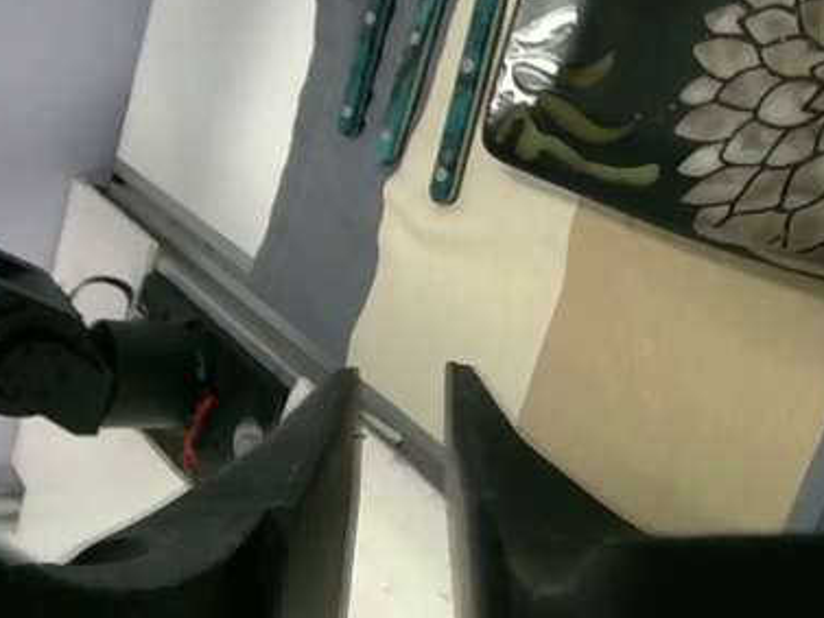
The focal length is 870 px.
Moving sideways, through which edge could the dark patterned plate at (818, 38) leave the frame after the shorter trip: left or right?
Right

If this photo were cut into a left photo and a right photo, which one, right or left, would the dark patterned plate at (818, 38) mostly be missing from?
Left

